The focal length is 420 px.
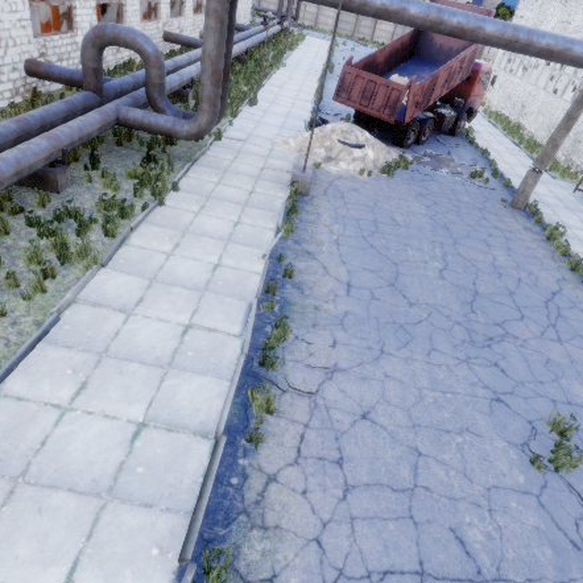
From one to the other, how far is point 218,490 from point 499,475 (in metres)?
4.00

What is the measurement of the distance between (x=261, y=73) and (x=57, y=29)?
420 inches

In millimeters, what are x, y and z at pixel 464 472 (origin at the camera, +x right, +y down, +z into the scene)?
(2470, 2567, 6087)

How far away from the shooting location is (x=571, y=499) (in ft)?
20.0

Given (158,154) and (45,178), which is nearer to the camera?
(45,178)

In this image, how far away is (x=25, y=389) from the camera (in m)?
5.80

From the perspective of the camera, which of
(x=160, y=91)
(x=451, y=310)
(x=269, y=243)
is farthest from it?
(x=160, y=91)

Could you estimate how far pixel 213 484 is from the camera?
5277 mm

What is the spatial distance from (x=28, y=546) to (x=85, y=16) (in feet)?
63.0

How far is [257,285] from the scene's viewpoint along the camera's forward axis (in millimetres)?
8636

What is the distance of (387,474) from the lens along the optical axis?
5840mm

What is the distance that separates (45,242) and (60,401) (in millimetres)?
3707

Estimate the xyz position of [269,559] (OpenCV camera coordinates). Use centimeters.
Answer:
(-23, 292, 473)

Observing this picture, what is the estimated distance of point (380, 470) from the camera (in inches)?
231

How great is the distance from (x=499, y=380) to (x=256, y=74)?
888 inches

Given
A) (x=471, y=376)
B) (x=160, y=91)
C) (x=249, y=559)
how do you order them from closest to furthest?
(x=249, y=559) < (x=471, y=376) < (x=160, y=91)

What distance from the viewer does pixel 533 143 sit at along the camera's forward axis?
2459cm

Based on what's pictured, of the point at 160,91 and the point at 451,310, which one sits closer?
the point at 451,310

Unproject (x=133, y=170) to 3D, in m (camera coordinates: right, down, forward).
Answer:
(-4.20, -3.24, 11.19)

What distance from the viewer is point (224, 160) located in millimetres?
13648

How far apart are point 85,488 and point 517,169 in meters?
21.5

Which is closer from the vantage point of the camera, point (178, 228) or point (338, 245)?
point (178, 228)

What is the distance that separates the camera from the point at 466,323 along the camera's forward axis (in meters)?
8.98
